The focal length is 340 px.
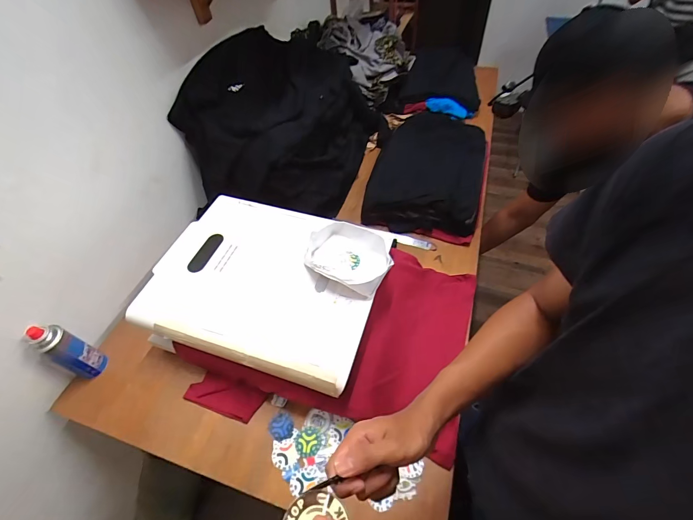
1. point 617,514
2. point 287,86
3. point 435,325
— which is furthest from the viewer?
point 287,86

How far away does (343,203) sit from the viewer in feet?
3.83

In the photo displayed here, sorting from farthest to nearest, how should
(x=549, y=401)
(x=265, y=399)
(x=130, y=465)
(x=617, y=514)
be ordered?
1. (x=130, y=465)
2. (x=265, y=399)
3. (x=549, y=401)
4. (x=617, y=514)

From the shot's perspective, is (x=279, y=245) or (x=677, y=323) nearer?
(x=677, y=323)

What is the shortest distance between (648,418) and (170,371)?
894 mm

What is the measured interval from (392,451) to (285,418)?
0.47m

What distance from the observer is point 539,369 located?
1.215 feet

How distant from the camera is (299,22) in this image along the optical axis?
2.04 metres

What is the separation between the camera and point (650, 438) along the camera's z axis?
0.23m

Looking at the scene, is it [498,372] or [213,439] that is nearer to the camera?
[498,372]

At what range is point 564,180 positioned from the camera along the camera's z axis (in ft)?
2.95

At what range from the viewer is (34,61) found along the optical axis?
0.73 meters

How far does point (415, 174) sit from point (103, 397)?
1.15 metres

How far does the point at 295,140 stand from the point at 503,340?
87.0 centimetres

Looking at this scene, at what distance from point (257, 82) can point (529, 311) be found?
0.89 metres

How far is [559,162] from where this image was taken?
85.1 cm

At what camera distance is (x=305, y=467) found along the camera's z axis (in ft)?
2.24

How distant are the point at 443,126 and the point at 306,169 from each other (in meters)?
0.71

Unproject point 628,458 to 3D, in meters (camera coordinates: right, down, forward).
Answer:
(0.205, 0.145, 0.246)

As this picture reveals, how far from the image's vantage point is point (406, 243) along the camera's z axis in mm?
1049

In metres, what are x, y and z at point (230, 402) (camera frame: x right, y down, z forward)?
(-0.260, 0.320, 0.761)

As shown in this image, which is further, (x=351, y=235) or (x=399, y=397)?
(x=351, y=235)

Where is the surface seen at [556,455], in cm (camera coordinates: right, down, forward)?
(20.2, 18.8, 32.6)
